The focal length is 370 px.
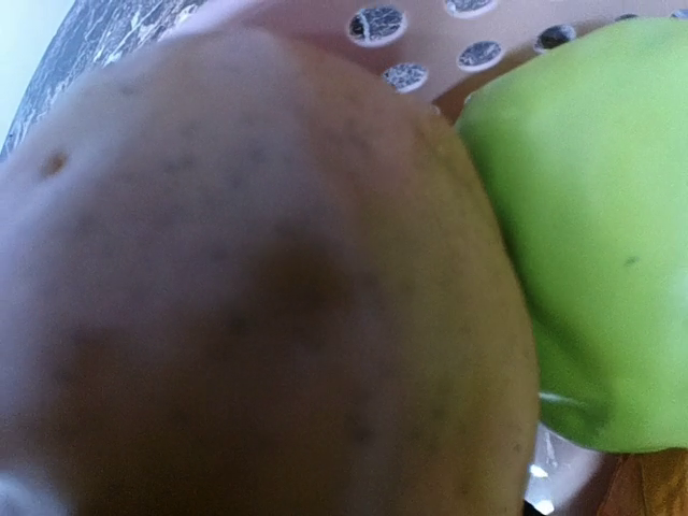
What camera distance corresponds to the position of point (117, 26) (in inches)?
7.55

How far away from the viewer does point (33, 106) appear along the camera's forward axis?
24.6 cm

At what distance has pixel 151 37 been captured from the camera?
0.565ft

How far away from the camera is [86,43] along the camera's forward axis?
21.0 centimetres
